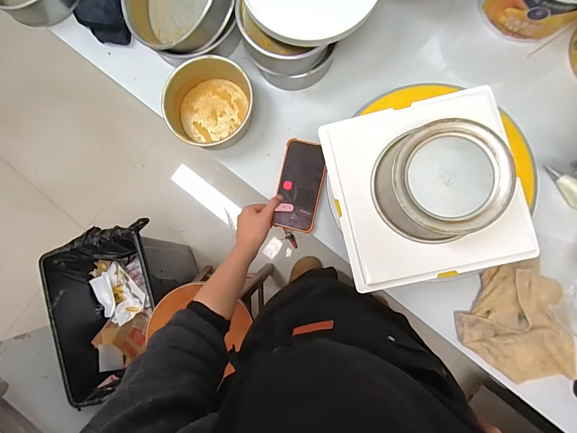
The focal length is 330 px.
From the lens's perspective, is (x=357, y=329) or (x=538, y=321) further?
(x=538, y=321)

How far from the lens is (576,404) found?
1.958 feet

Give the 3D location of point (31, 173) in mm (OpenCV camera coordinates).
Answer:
(-1223, -202, 1492)

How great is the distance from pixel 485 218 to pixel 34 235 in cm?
174.9

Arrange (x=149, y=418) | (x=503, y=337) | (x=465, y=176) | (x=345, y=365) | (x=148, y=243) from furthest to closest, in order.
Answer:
(x=148, y=243), (x=503, y=337), (x=465, y=176), (x=345, y=365), (x=149, y=418)

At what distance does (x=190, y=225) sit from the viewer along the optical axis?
147.5 cm

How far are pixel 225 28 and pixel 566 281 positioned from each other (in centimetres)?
73.0

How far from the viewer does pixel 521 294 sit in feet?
1.948

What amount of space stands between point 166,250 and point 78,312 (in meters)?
0.328

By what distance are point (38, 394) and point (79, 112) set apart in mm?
1207

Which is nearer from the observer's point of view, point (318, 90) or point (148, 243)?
point (318, 90)

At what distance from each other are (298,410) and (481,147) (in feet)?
1.222

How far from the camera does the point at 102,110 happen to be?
57.53 inches

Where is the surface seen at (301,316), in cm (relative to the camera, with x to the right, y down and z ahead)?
(1.7, 15.4, 51.5)

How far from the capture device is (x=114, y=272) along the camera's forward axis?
3.516 feet

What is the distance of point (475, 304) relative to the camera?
1.980ft

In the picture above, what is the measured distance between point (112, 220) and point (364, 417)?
1535 mm

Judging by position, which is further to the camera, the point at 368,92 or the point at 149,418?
the point at 368,92

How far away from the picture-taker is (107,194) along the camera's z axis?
149.9 centimetres

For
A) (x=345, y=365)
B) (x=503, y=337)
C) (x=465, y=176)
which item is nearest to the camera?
(x=345, y=365)

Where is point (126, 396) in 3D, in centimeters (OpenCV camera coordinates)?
(-14.7, 16.3, 29.1)

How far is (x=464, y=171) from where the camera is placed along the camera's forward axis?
42.8 cm

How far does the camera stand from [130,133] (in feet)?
4.861
